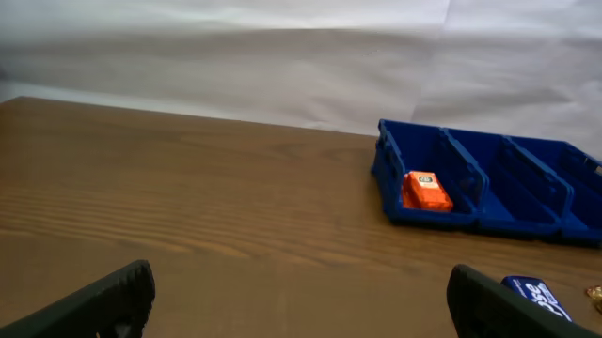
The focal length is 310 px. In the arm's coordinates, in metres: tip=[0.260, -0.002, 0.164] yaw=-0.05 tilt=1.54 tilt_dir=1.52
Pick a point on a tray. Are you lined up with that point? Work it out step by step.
Tray: pixel (564, 215)
Going straight down, the gripper lands: below the picture
Error right in the picture ≈ 0.316 m
Error up in the picture ≈ 0.237 m
Picture right, in the arm's axes = (cos(yaw), sin(yaw)) = (cos(-0.05), sin(-0.05)) = (0.999, -0.050)
Picture up, in the arm's axes = (-sin(yaw), cos(yaw)) = (0.050, 0.999)
Move = error right × picture right + error up × picture up = 0.316 × (0.999, -0.050) + 0.237 × (0.050, 0.999) = (0.328, 0.221) m
New position = tip + move = (0.260, -0.002) + (0.328, 0.221) = (0.588, 0.219) m
Length of the move = √(0.328² + 0.221²) = 0.396 m
Lined up (within 0.02 m)? 0.396 ≥ 0.02, so no
